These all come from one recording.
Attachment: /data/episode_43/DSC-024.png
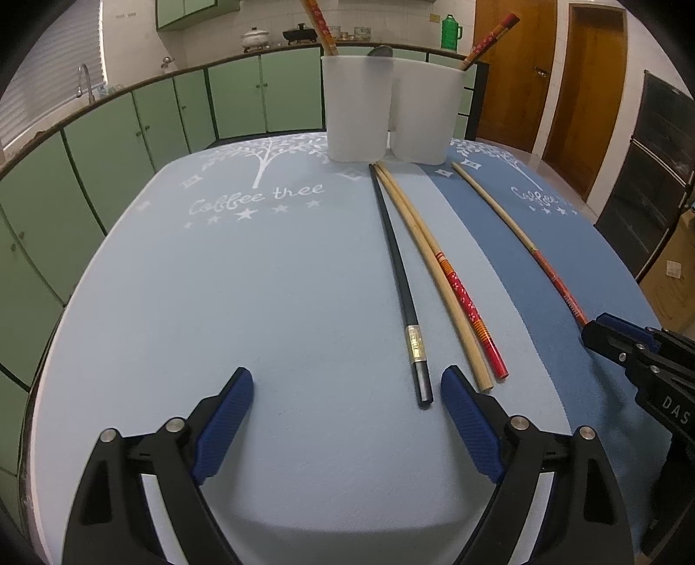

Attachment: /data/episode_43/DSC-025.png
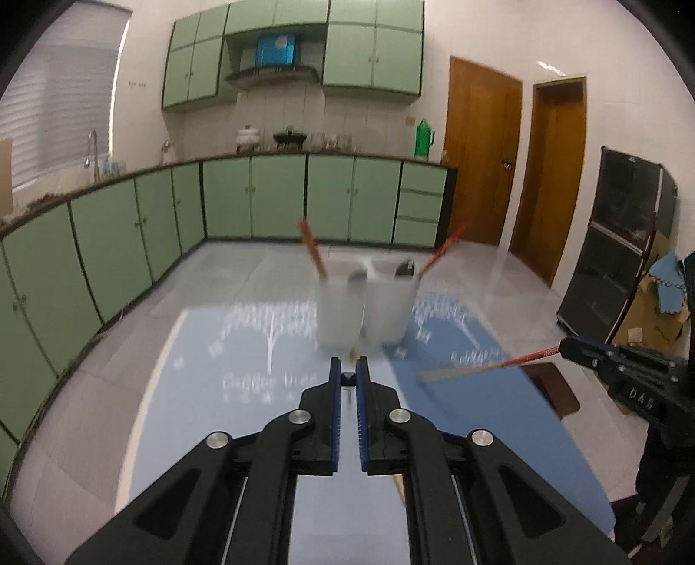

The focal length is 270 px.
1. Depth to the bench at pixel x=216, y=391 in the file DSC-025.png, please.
12.1 inches
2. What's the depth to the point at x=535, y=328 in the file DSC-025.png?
53.6 inches
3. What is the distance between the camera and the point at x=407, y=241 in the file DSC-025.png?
86.4 inches
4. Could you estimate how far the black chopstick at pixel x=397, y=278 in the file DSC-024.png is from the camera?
6.1 inches
